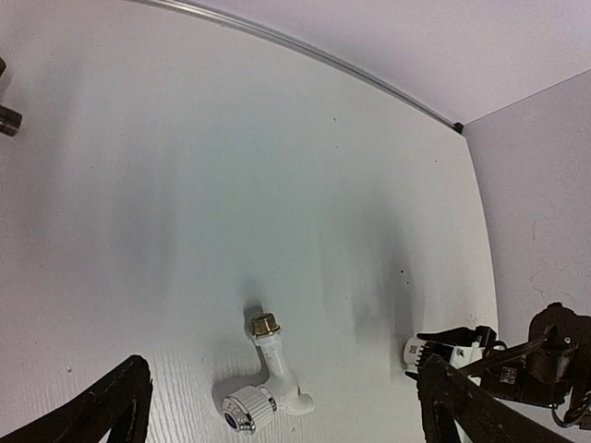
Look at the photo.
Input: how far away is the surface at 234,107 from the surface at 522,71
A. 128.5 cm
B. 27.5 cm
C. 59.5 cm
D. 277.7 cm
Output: C.
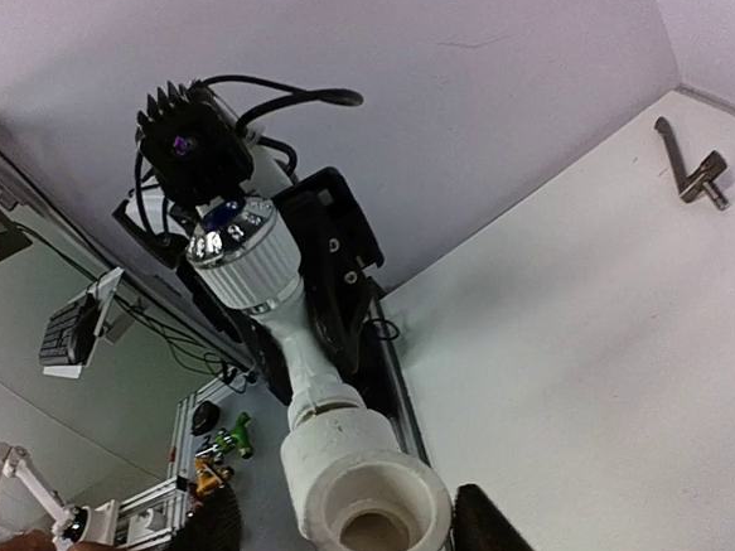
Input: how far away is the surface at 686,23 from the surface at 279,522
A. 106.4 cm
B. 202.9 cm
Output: A.
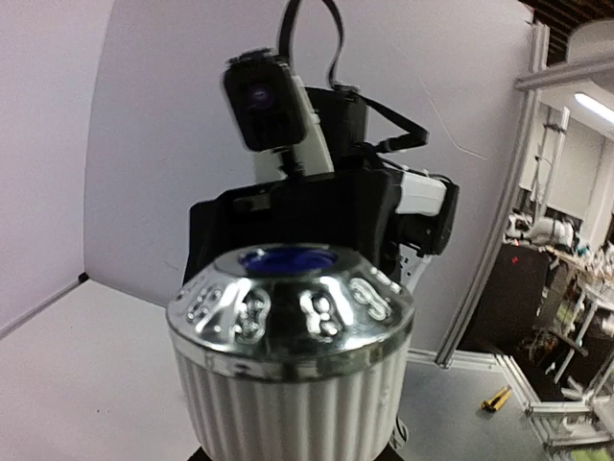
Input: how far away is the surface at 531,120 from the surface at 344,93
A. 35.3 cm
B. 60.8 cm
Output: B.
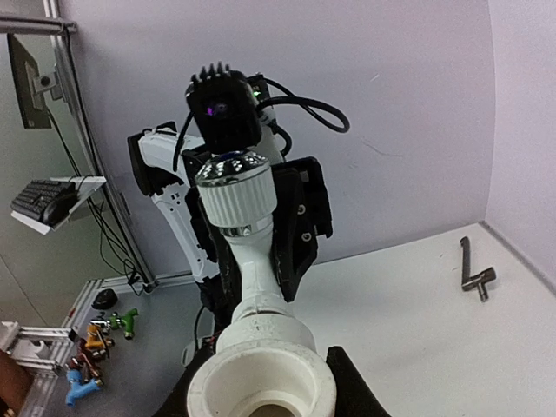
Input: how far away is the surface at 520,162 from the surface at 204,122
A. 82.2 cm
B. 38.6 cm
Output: A.
